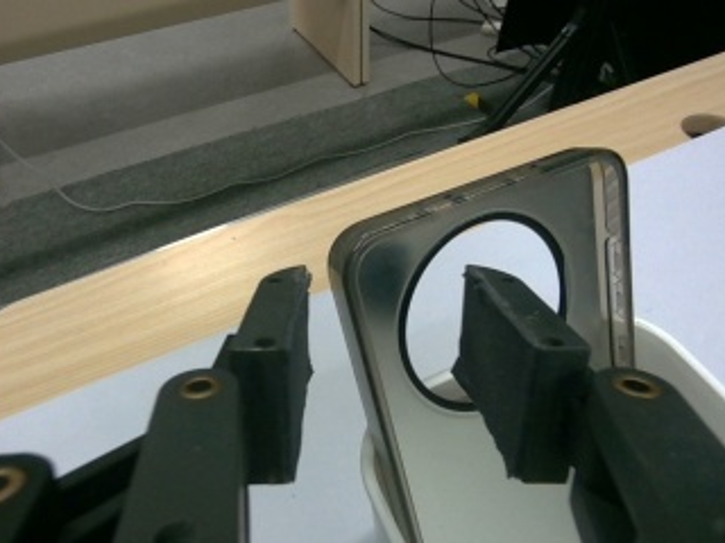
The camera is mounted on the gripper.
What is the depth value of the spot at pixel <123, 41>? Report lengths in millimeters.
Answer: 2008
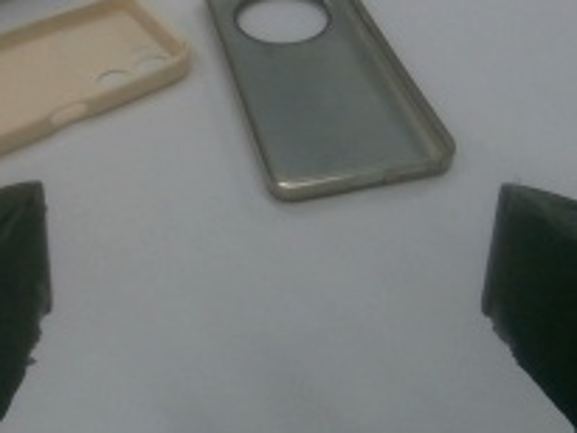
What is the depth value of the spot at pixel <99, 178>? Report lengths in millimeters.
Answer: 251
